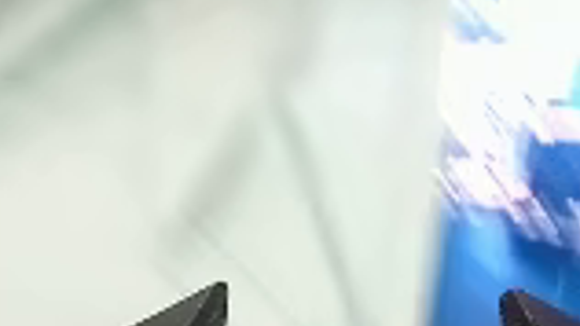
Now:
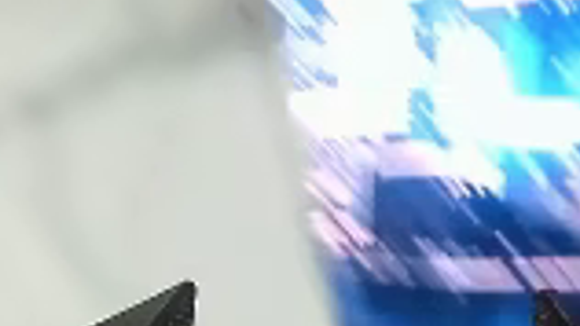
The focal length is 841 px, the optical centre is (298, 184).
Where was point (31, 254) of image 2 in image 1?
[122, 138]
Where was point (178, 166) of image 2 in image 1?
[286, 79]
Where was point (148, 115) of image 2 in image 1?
[267, 24]
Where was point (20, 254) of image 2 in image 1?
[111, 136]
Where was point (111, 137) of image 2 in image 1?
[226, 39]
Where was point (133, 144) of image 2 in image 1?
[246, 50]
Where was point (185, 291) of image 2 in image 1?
on the gripper
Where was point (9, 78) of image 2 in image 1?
out of view
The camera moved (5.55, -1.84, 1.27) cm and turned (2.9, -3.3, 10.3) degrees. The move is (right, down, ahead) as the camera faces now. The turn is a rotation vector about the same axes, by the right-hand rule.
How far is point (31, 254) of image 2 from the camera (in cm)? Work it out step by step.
Same point in image 1: (122, 138)
Lens distortion: small
With the camera's turn undone = (122, 138) rotated by (-2.9, 3.3, -10.3) degrees = (170, 208)
Shift in x = 170 - 31 = 139 px
Pixels from centre = 170 - 298 = -128 px
Depth = (focal length · move right - pixels from centre · move ahead) / shift = (841 · 5.55 - (-128) · 1.27) / 139 = (4667.55 - (-162.56)) / 139 = 4830.11 / 139 = 34.7 cm
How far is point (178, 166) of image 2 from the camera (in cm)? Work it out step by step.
Same point in image 1: (286, 79)
Lens distortion: small
With the camera's turn undone = (286, 79) rotated by (-2.9, 3.3, -10.3) degrees = (319, 121)
Shift in x = 319 - 178 = 141 px
Pixels from centre = 319 - 298 = 21 px
Depth = (focal length · move right - pixels from centre · move ahead) / shift = (841 · 5.55 - 21 · 1.27) / 141 = (4667.55 - 26.67) / 141 = 4640.88 / 141 = 32.9 cm
